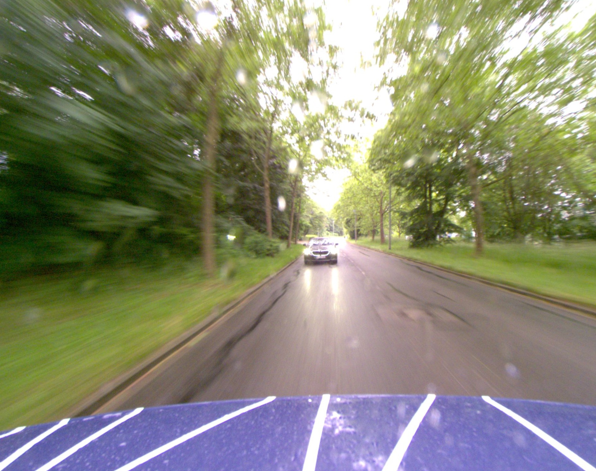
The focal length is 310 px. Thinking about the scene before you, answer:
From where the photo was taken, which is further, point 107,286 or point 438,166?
point 438,166

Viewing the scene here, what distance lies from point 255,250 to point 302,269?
4.79 m

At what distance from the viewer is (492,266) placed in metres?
12.1

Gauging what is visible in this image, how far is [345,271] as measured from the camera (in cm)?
1396

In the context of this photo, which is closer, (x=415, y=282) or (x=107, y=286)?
(x=107, y=286)

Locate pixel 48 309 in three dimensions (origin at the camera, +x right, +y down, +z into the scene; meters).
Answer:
(-4.64, 1.38, 6.32)

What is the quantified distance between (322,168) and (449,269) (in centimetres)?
1799

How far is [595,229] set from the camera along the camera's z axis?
998 inches

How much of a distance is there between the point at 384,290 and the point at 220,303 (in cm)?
463

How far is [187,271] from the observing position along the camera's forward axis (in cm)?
1104

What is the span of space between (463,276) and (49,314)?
38.7 feet

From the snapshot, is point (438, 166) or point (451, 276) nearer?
point (451, 276)

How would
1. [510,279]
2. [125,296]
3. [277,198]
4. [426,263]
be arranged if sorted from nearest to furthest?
[125,296]
[510,279]
[426,263]
[277,198]

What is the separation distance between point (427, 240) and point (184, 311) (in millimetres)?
24229

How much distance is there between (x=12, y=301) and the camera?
6.22 m

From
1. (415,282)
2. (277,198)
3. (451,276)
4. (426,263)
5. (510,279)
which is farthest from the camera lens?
(277,198)

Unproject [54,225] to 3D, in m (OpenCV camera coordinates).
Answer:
(-5.12, -0.20, 7.18)

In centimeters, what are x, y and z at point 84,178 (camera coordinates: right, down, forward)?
(-424, -113, 672)

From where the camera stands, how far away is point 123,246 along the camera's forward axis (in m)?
11.9

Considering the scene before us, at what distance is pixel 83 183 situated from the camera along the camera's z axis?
6.66 metres

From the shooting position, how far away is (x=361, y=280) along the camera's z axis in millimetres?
11049

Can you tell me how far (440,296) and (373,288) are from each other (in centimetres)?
200

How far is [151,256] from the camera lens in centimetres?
1173
